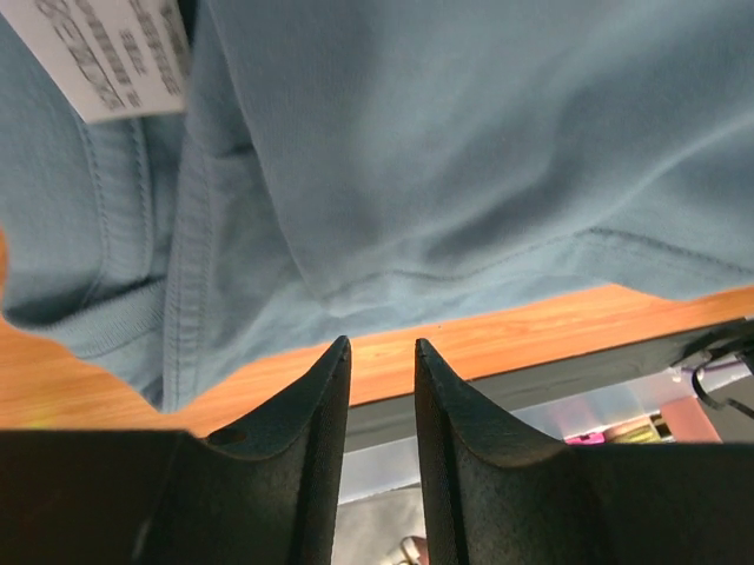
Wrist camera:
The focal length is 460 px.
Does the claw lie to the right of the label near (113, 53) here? Yes.
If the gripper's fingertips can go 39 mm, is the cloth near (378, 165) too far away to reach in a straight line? Yes.
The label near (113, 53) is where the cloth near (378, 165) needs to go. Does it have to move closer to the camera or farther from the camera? Closer.
